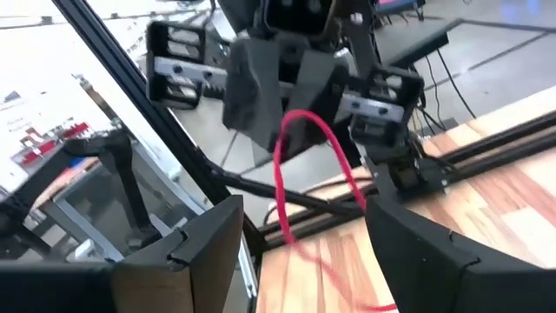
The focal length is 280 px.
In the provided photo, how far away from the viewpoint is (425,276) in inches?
2.75

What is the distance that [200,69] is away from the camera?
186 millimetres

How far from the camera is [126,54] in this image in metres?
0.477

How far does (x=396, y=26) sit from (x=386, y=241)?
124.6 centimetres

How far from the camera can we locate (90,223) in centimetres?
136.9

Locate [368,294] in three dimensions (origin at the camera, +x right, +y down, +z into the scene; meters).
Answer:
(0.144, 0.222, 0.455)

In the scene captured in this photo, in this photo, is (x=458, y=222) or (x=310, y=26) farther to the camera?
(x=458, y=222)

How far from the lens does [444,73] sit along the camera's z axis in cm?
269.5

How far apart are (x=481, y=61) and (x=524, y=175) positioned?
8.730 ft

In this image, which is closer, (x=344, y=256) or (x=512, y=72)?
(x=344, y=256)

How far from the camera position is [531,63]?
215.0 cm

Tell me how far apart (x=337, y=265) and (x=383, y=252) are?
480mm

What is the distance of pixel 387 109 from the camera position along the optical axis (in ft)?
0.638

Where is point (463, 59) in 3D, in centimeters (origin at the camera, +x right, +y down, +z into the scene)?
(179.5, -95.4, 274.3)

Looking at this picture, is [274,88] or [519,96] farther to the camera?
[519,96]

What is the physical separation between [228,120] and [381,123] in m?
0.111

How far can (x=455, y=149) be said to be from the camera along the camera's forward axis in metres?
0.589
